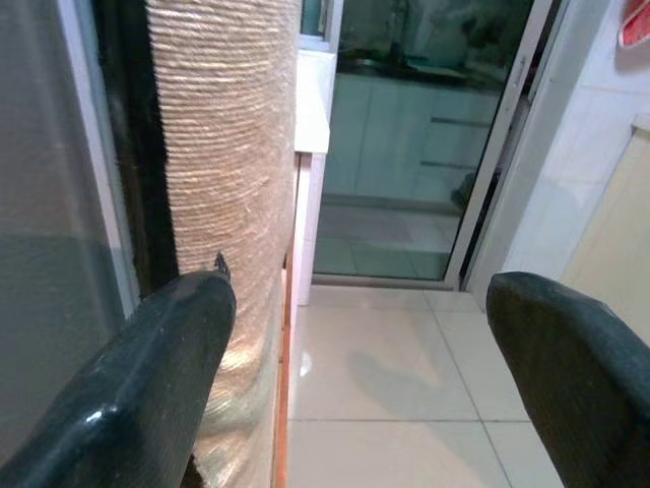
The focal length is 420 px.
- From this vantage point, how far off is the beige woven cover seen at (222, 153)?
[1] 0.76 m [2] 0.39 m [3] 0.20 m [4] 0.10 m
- [4]
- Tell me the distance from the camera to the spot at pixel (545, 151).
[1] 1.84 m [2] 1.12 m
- [2]
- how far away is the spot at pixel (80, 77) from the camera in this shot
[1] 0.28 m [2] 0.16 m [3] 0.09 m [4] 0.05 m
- [3]
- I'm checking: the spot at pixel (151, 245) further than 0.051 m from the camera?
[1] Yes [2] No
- [1]
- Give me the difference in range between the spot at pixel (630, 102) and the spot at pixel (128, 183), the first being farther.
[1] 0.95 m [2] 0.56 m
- [1]
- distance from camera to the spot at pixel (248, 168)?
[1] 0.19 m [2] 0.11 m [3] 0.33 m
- [2]
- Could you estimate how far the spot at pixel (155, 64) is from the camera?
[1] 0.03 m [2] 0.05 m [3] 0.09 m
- [3]
